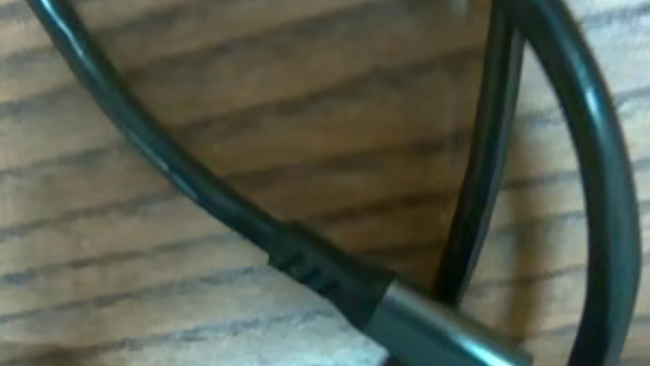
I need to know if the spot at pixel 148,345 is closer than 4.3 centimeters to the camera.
no

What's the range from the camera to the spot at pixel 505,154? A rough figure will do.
about 9 centimeters

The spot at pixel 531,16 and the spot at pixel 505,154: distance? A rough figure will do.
about 2 centimeters

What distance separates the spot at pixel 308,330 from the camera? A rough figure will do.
about 10 centimeters

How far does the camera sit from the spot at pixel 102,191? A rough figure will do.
about 10 centimeters

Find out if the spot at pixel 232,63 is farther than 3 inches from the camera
yes

